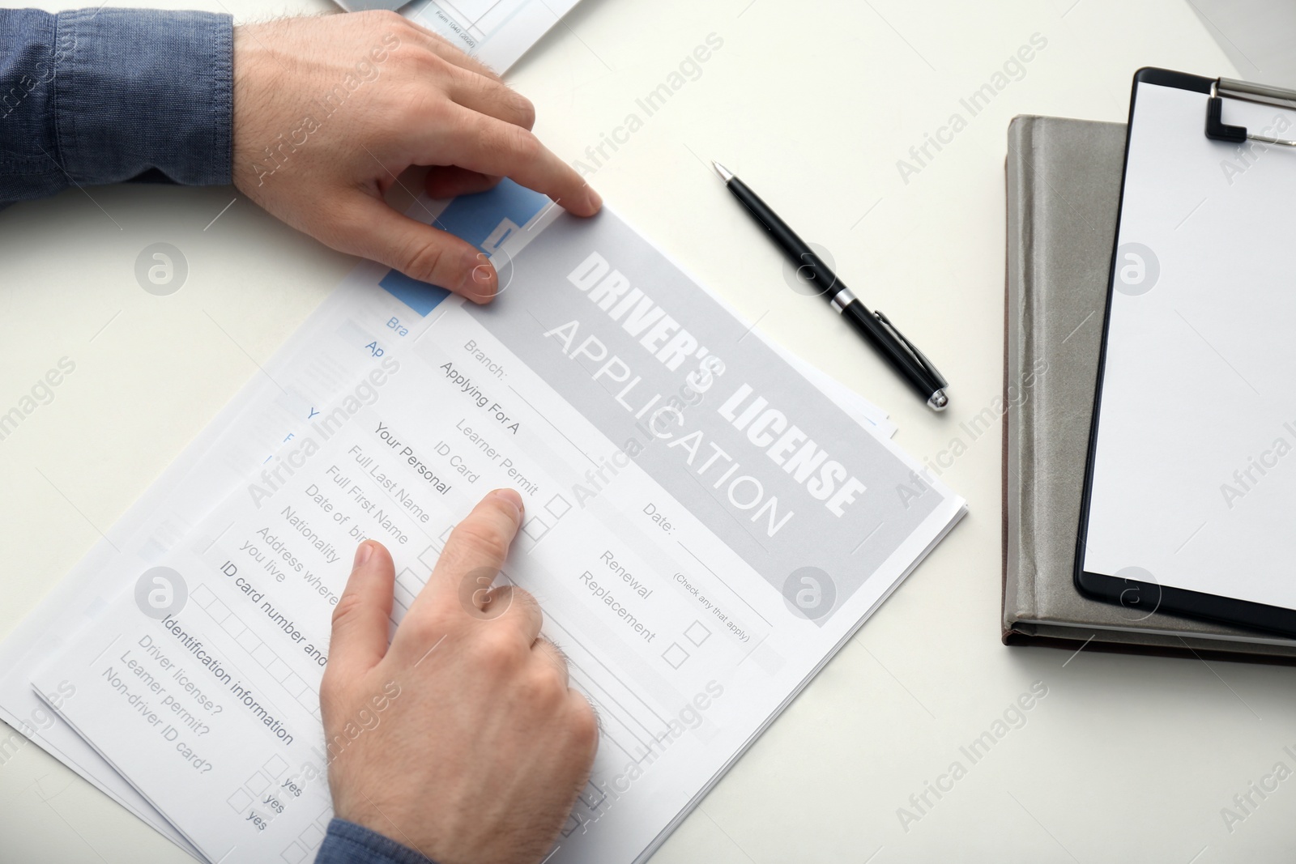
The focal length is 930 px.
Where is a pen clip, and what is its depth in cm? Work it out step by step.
Pixel: (913, 350)
Edges: (874, 310), (946, 386)
Size in the image = sqrt((946 - 874)**2 + (386 - 310)**2) = 105 px
Physical size ~ 4.2 cm
Distance from the camera = focal length * physical size / size in the image = 930 * 4.2 / 105 = 37.2 cm
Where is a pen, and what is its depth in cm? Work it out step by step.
Pixel: (846, 300)
Edges: (712, 162), (948, 403)
Size in the image = sqrt((948 - 712)**2 + (403 - 162)**2) = 337 px
Physical size ~ 13.5 cm
Distance from the camera = focal length * physical size / size in the image = 930 * 13.5 / 337 = 37.3 cm
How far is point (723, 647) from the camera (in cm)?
35.2
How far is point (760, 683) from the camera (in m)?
0.351
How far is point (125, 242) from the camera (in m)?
0.378
